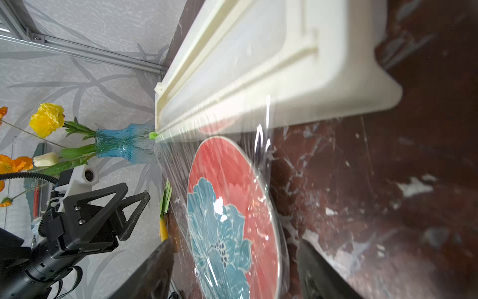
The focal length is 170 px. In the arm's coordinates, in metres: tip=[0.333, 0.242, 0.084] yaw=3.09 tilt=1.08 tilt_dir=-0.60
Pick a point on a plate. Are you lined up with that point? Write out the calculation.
Plate: pixel (231, 216)
Spot straight below the gripper: (315, 219)
Offset right in the image ≈ -0.107 m
Offset up in the image ≈ -0.028 m
Image right, in the arm's axes = (cos(yaw), sin(yaw)) = (cos(3.09), sin(3.09)) = (-0.999, 0.052)
Image up, in the arm's axes = (-sin(yaw), cos(yaw)) = (-0.052, -0.999)
Move = offset right · image right + offset up · image up = -0.107 · (-0.999, 0.052) + (-0.028) · (-0.052, -0.999) = (0.108, 0.022) m
Target = tip + move = (0.333, 0.242) + (0.108, 0.022) = (0.441, 0.264) m
Distance to move = √(0.108² + 0.022²) = 0.110 m
Lined up (within 0.02 m)? 0.110 ≥ 0.02, so no
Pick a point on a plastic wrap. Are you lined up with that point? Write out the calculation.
Plastic wrap: pixel (216, 166)
Spot straight below the gripper: (315, 219)
Offset right in the image ≈ -0.136 m
Offset up in the image ≈ 0.031 m
Image right, in the arm's axes = (cos(yaw), sin(yaw)) = (cos(3.09), sin(3.09)) = (-0.999, 0.052)
Image up, in the arm's axes = (-sin(yaw), cos(yaw)) = (-0.052, -0.999)
Move = offset right · image right + offset up · image up = -0.136 · (-0.999, 0.052) + 0.031 · (-0.052, -0.999) = (0.134, -0.038) m
Target = tip + move = (0.333, 0.242) + (0.134, -0.038) = (0.467, 0.204) m
Distance to move = √(0.134² + (-0.038)²) = 0.139 m
Lined up (within 0.02 m)? 0.139 ≥ 0.02, so no
